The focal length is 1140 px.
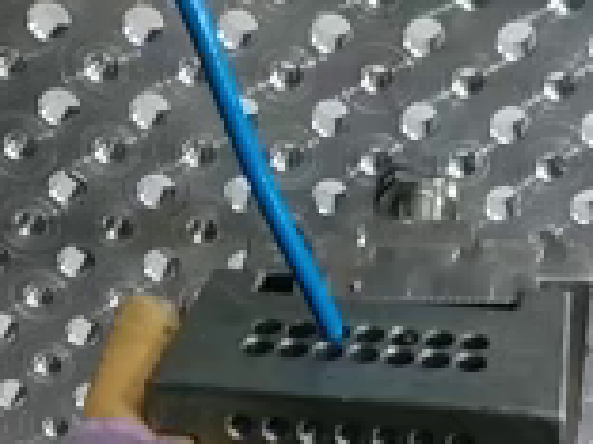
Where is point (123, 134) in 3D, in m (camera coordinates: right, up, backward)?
(-0.038, 0.020, -0.261)

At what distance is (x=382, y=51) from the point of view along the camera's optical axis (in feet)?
0.804

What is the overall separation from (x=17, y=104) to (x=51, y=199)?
0.95 inches

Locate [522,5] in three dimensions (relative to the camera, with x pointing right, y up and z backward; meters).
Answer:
(0.048, 0.046, -0.237)

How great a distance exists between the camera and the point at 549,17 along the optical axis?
23.7cm

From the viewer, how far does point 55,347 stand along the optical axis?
29.1 cm

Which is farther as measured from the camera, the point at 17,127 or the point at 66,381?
the point at 66,381

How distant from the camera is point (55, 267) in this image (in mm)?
280

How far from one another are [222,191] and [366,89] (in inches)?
1.66

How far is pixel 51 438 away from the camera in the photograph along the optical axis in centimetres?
30.6

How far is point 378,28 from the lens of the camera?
0.796ft

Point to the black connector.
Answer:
[359, 354]

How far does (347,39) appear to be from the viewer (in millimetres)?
245

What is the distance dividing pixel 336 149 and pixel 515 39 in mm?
47

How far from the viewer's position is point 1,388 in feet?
0.988

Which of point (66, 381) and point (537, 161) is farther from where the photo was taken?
point (66, 381)

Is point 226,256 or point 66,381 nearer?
point 226,256

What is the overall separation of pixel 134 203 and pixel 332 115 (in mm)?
51
